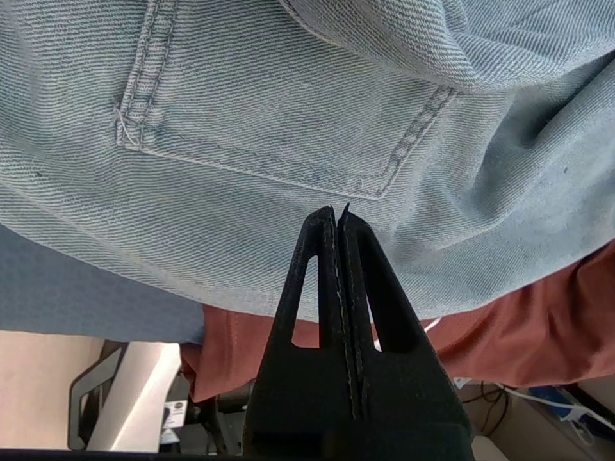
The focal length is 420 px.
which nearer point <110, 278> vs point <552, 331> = point <110, 278>
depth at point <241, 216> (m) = 0.167
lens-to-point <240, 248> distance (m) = 0.169
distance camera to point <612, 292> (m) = 0.350
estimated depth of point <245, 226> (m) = 0.168
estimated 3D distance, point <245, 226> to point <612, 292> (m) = 0.336
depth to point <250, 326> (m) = 0.254
